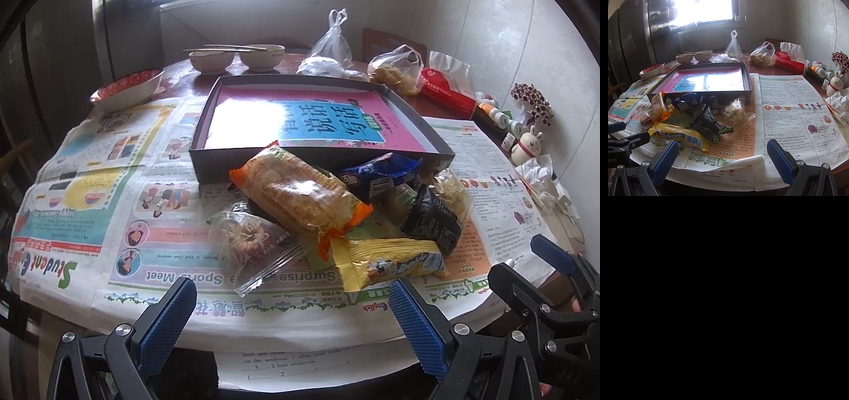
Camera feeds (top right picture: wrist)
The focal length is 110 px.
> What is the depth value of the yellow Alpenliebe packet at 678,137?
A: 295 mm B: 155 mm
B
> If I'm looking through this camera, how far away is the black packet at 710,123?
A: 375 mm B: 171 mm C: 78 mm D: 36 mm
B
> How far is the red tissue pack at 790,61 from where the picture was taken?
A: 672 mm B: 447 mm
B
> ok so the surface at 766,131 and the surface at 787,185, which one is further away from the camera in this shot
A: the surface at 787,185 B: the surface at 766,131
B
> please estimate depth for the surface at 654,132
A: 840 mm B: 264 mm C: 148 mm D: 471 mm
C
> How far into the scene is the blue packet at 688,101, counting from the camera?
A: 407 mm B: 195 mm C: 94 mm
B
